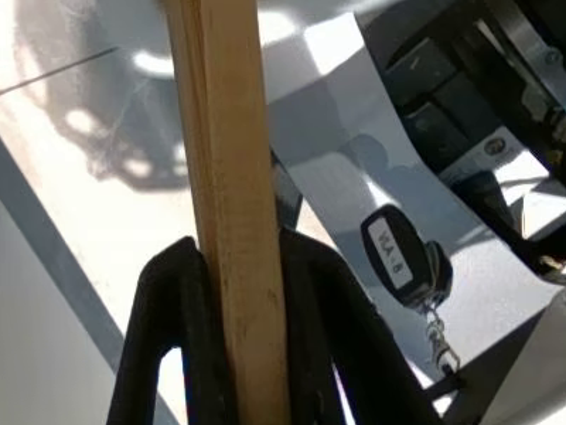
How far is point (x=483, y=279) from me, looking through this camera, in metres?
0.625 metres.
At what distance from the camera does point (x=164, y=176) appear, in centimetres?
88.5 centimetres.
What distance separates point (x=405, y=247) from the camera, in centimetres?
46.5 centimetres.
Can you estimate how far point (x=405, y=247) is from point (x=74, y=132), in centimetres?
46.7 centimetres.
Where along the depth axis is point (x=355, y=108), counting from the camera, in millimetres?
562 millimetres.
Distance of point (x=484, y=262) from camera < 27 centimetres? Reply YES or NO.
NO.
